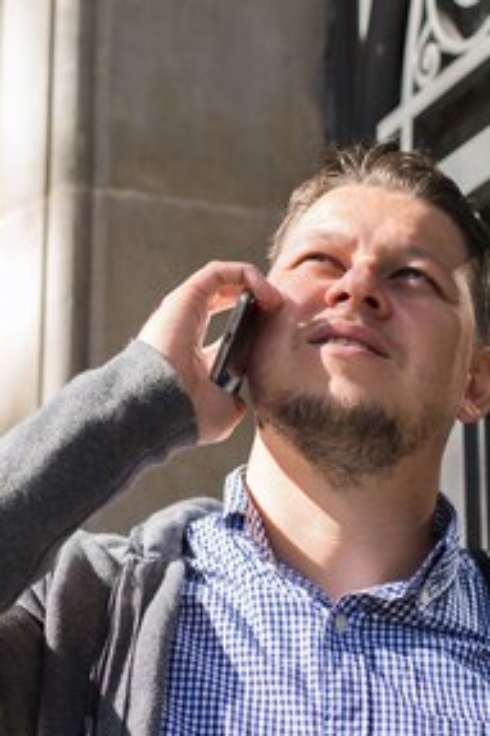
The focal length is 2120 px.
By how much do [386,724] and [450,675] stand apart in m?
0.11

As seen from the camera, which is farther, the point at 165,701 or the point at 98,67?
the point at 98,67

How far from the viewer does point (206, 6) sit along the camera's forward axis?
4.33 meters

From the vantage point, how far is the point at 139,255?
4.13m

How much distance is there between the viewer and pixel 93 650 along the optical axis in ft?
7.71

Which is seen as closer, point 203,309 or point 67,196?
point 203,309

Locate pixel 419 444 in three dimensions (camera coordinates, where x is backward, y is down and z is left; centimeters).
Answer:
(-238, 9, -20)

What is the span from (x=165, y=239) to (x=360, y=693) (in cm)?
205

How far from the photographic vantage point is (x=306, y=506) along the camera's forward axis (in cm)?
240

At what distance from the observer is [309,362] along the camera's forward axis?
234 centimetres

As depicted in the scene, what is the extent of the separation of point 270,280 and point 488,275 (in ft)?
1.13

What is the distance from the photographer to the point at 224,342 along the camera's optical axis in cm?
228

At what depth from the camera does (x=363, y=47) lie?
4338mm

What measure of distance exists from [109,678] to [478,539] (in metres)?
1.56

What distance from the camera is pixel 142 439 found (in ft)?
7.09

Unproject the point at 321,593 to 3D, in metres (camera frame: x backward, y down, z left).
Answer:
(-2.33, 0.25, -0.08)

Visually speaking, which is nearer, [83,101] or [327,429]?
[327,429]

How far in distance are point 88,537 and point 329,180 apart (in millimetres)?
534

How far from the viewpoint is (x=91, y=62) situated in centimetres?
418

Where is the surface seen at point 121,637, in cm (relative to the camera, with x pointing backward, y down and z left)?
(-232, 29, 13)

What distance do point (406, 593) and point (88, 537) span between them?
400mm
